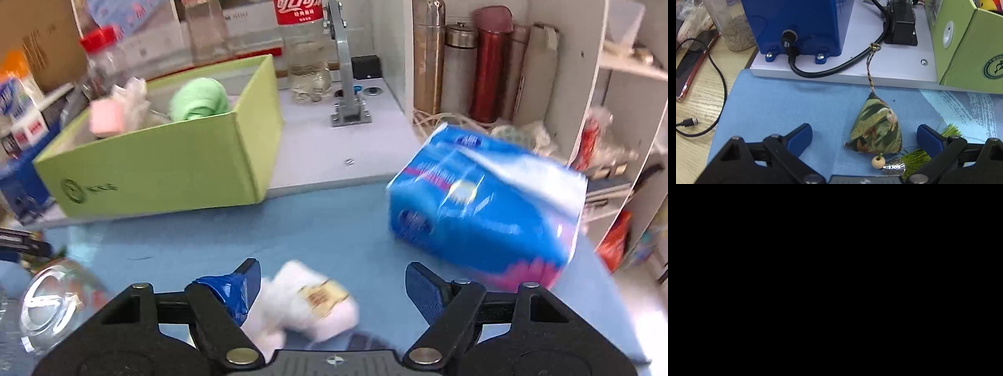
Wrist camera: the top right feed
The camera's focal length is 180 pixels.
[INFO] depth of the camouflage-patterned sachet at (875, 129) (meters): 0.119
[INFO] width (the camouflage-patterned sachet at (875, 129)) (meters): 0.038
[INFO] the green box at (982, 47) / the blue cloth at (776, 91) distance (meters): 0.196
[INFO] farther of the blue cloth at (776, 91) and the green box at (982, 47): blue cloth
